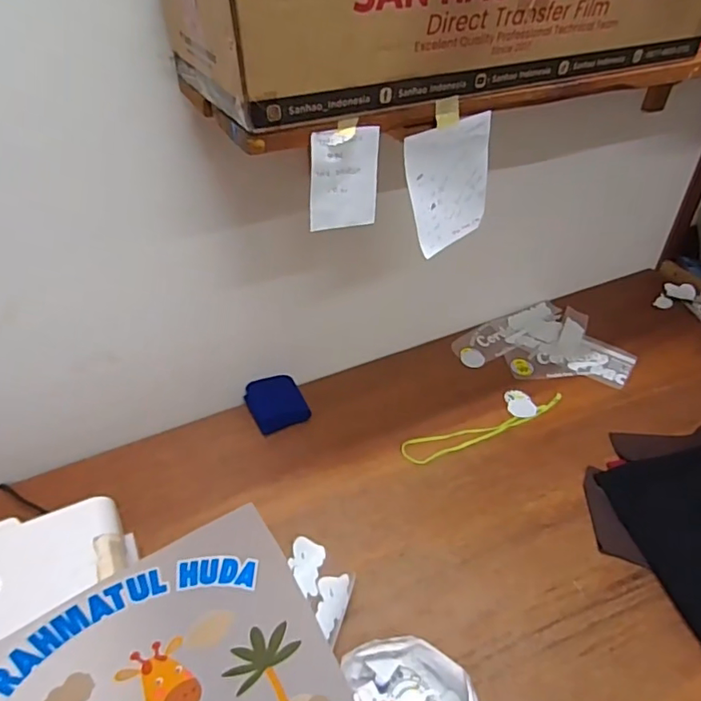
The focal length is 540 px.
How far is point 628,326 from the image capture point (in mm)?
1343

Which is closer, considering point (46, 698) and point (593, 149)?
point (46, 698)

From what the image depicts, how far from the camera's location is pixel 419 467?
3.354 feet

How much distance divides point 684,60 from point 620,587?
0.774m

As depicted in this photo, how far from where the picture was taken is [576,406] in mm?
1157

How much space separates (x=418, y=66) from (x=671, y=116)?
1033mm

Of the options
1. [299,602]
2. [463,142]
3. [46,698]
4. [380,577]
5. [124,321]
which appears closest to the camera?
[46,698]

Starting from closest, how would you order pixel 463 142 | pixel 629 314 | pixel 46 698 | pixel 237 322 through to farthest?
pixel 46 698 → pixel 463 142 → pixel 237 322 → pixel 629 314

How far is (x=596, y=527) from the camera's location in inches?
36.80

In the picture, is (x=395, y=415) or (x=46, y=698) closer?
(x=46, y=698)

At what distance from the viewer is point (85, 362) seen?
1.002 metres

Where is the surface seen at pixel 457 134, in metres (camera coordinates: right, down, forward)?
(0.122, -0.246, 0.615)

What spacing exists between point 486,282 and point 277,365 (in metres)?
0.573

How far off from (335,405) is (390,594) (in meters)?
0.427

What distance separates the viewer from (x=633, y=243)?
4.789 feet

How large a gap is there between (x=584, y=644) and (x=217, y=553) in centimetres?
76.0

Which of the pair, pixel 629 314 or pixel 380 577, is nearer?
pixel 380 577

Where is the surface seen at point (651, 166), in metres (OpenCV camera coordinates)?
(0.758, -0.462, 1.355)

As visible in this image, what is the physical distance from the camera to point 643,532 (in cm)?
90.7

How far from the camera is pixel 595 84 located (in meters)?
0.670

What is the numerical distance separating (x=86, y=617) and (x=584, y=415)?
42.94 inches

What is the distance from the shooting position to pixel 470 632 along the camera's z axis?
79.9cm

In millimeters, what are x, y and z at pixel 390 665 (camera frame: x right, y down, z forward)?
(57, 441, 755)
